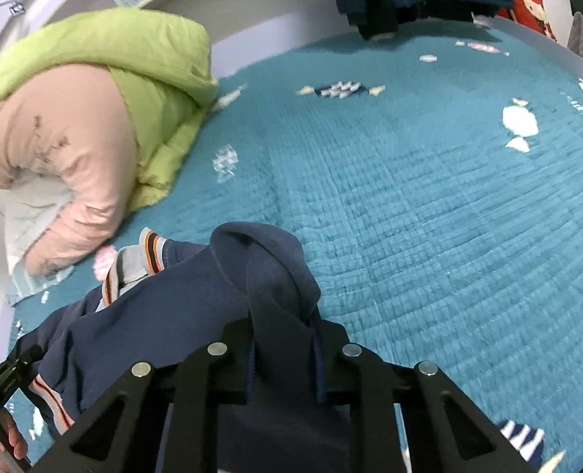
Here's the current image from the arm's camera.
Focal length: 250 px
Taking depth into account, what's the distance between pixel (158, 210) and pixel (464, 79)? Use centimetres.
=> 60.7
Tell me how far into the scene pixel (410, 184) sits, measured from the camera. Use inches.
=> 9.4
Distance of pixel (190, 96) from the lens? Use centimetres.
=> 44.2
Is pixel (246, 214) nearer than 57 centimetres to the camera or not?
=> yes
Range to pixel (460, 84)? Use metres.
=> 0.311
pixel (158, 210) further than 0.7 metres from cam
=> no
